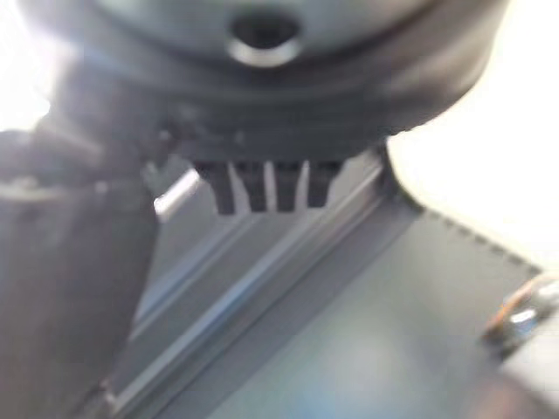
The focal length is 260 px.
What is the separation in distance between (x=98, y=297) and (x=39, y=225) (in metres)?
0.021

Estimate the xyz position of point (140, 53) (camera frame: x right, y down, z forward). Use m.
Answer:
(-0.024, -0.029, 0.046)

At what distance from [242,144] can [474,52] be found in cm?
5.2

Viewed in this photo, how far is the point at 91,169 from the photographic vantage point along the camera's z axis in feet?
0.180

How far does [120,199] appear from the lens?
0.059m

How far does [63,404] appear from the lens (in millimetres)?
62

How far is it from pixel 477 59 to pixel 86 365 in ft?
0.361

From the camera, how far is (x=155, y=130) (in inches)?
2.36

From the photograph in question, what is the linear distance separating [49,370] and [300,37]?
3.36 inches

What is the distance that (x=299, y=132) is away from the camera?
0.062 m

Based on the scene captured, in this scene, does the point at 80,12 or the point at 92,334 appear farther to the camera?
the point at 92,334

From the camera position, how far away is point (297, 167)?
0.098 meters

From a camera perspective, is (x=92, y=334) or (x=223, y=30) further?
(x=92, y=334)

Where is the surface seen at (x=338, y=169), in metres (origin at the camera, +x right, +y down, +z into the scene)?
(0.023, -0.018, 0.099)

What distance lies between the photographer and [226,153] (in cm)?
7.3

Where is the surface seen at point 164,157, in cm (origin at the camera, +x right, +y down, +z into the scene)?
(-2.9, -1.5, 6.6)

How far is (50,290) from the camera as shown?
54mm

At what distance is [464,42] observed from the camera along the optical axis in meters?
0.047

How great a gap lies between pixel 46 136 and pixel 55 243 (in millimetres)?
21

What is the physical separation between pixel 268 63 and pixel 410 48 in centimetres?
2.6

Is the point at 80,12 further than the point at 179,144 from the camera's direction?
No
